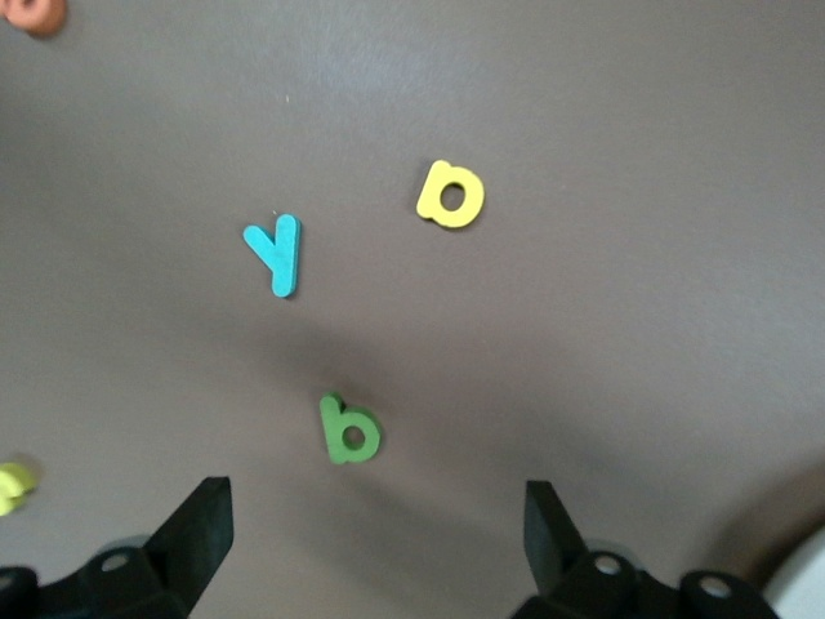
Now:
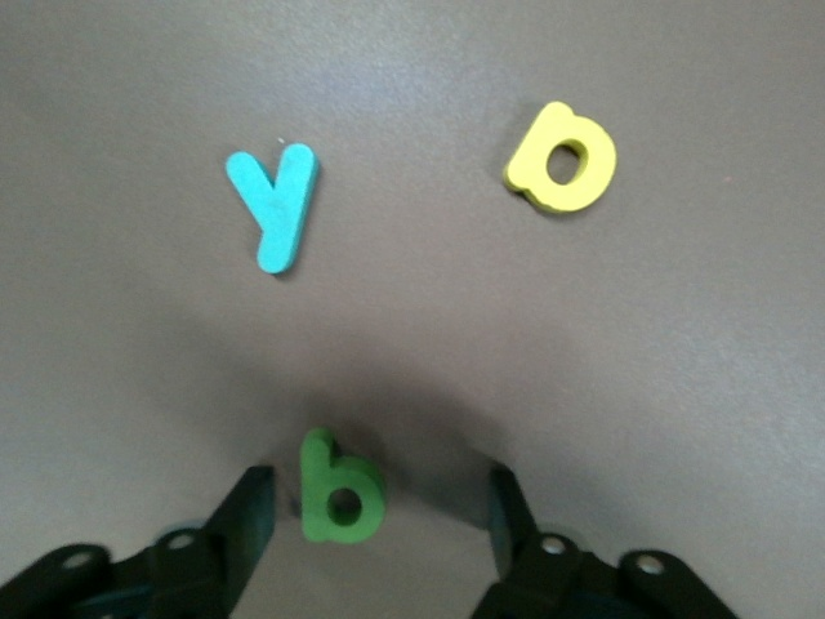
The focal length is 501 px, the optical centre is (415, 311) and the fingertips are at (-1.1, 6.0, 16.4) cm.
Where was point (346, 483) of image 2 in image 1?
[352, 422]
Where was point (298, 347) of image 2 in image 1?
[307, 341]
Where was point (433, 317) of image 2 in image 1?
[391, 308]
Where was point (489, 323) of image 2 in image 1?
[426, 305]
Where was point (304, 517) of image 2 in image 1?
[329, 449]
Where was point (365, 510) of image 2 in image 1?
[367, 438]
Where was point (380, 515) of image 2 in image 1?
[378, 439]
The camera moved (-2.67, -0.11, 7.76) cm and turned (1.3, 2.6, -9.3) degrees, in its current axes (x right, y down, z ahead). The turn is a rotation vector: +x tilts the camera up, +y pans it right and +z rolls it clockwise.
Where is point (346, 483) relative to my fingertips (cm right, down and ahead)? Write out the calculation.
Match in image 1: (352, 422)
Lens distortion: small
Without the rotation = (352, 422) rotated by (-1.3, -2.6, 9.3) degrees = (310, 421)
Shift in y = 421 − 483 = -62 px
Pixels from centre = 421 − 311 = 110 px
Depth = (focal length × move down − pixels from centre × move ahead) / shift = (501 × (-0.11) − 110 × 7.76) / (-62) = (-55.11 − 853.6) / (-62) = -908.71 / (-62) = 14.7 cm
Right of the camera = (x − centre x) × depth / focal length = (346 − 415) × 14.7 / 501 = -2.0 cm
Down from the camera = (y − centre y) × depth / focal length = (483 − 311) × 14.7 / 501 = 5.0 cm
From the fingertips = (right, down, depth) − fingertips = (-2.0, 5.0, 14.7) − (-1.1, 6.0, 16.4) = (-0.9, -1.0, -1.7) cm
Is that point where the fingertips would close? maybe
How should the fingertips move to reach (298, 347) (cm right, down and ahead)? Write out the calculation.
Match in image 1: (307, 341)
Lens distortion: small
Without the rotation = (307, 341) rotated by (-1.3, -2.6, 9.3) degrees = (278, 333)
Shift in x = 278 − 298 = -20 px
Pixels from centre = 278 − 415 = -137 px
Depth = (focal length × move right − pixels from centre × move ahead) / shift = (501 × (-2.67) − (-137) × 7.76) / (-20) = (-1337.67 − (-1063.12)) / (-20) = -274.55 / (-20) = 13.7 cm
Right of the camera = (x − centre x) × depth / focal length = (298 − 415) × 13.7 / 501 = -3.2 cm
Down from the camera = (y − centre y) × depth / focal length = (347 − 311) × 13.7 / 501 = 1.0 cm
From the fingertips = (right, down, depth) − fingertips = (-3.2, 1.0, 13.7) − (-1.1, 6.0, 16.4) = (-2.1, -5.0, -2.7) cm
Is that point where the fingertips would close? no
